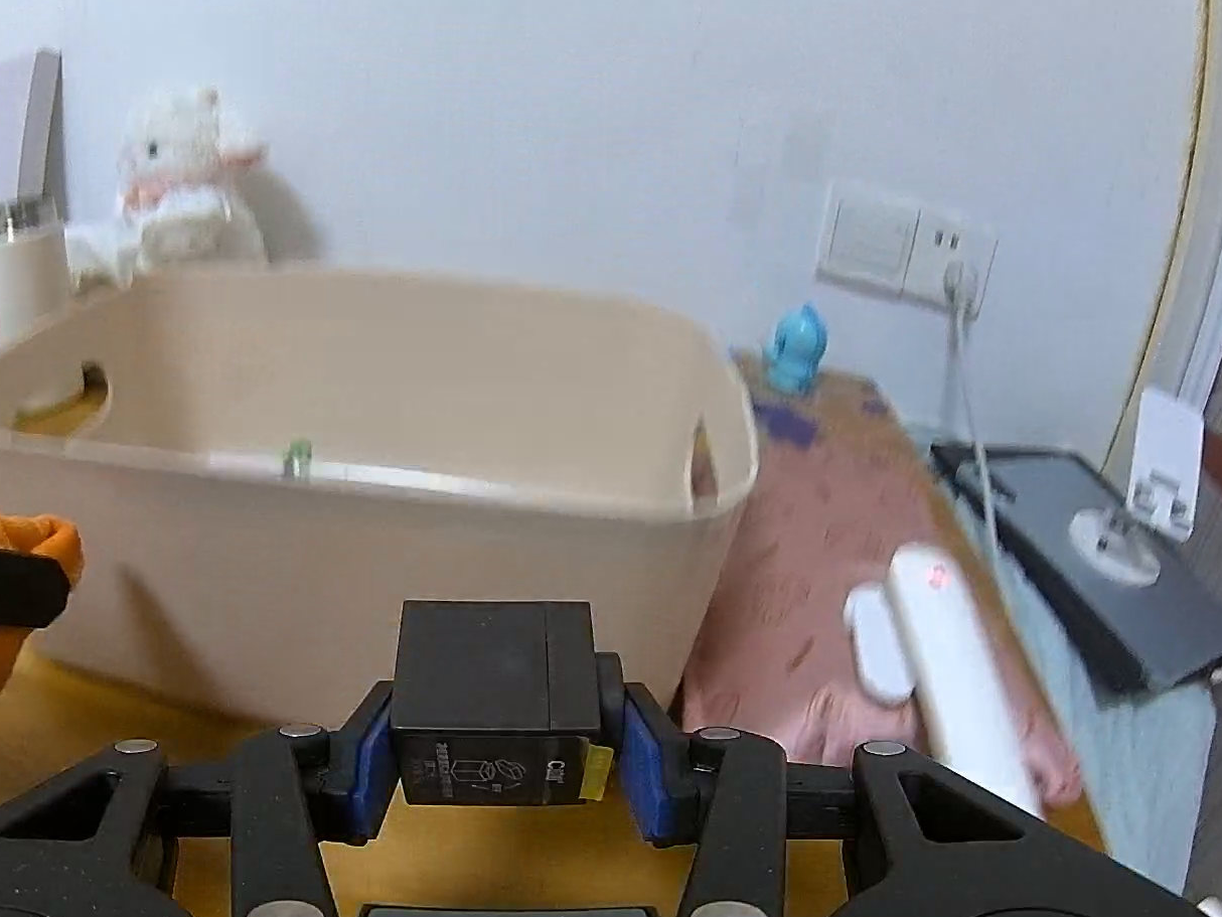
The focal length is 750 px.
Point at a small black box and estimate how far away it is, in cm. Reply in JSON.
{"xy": [496, 685], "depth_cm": 12.5}
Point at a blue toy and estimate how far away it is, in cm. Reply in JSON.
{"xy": [798, 345], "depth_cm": 57.7}
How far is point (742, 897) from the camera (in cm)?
6.1
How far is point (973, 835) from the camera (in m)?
0.072
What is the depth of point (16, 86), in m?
0.559
